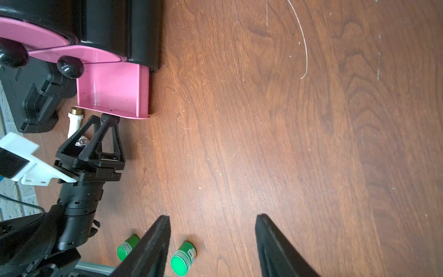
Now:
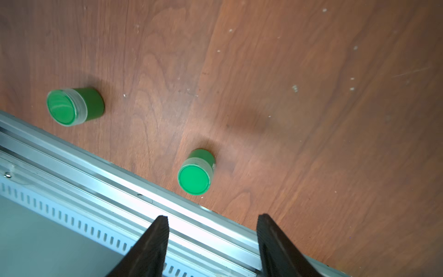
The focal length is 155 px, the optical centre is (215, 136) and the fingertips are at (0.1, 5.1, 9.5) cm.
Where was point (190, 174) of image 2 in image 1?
[174, 263]
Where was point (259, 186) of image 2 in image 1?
[223, 250]
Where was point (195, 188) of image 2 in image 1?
[180, 271]
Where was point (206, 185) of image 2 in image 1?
[185, 271]
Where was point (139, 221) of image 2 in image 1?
out of view
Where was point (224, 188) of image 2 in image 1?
[208, 262]
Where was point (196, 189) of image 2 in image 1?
[181, 272]
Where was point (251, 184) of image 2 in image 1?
[219, 251]
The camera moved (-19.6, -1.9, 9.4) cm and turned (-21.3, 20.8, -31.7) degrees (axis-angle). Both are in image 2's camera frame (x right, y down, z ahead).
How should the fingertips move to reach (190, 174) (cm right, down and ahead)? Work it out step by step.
Match in image 1: (174, 263)
Lens distortion: small
Without the rotation = (174, 263) rotated by (21.3, -20.8, 31.7) degrees = (68, 152)
Disparity in x = 68 − 190 = -122 px
Pixels from centre = 68 − 215 = -147 px
Depth = (focal length × move right − pixels from centre × move ahead) ÷ disparity = (155 × (-19.6) − (-147) × 9.4) ÷ (-122) = (-3038 − (-1381.8)) ÷ (-122) = -1656.2 ÷ (-122) = 13.6 cm
Right of the camera ≈ -2.2 cm
Down from the camera ≈ 3.1 cm
Offset = (right, down, depth) − fingertips = (-2.2, 3.1, 13.6) − (0.1, 5.1, 9.5) = (-2.3, -2.0, 4.1) cm
Between the fingers? no
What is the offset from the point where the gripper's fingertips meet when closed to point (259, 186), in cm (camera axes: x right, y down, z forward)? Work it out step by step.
Match in image 1: (223, 250)
Lens distortion: small
Without the rotation = (223, 250) rotated by (21.3, -20.8, 31.7) degrees = (127, 161)
Disparity in x = 127 − 259 = -132 px
Pixels from centre = 127 − 215 = -88 px
Depth = (focal length × move right − pixels from centre × move ahead) ÷ disparity = (155 × (-19.6) − (-88) × 9.4) ÷ (-132) = (-3038 − (-827.2)) ÷ (-132) = -2210.8 ÷ (-132) = 16.7 cm
Right of the camera ≈ 4.7 cm
Down from the camera ≈ 5.0 cm
Offset = (right, down, depth) − fingertips = (4.7, 5.0, 16.7) − (0.1, 5.1, 9.5) = (4.6, -0.1, 7.2) cm
Between the fingers? no
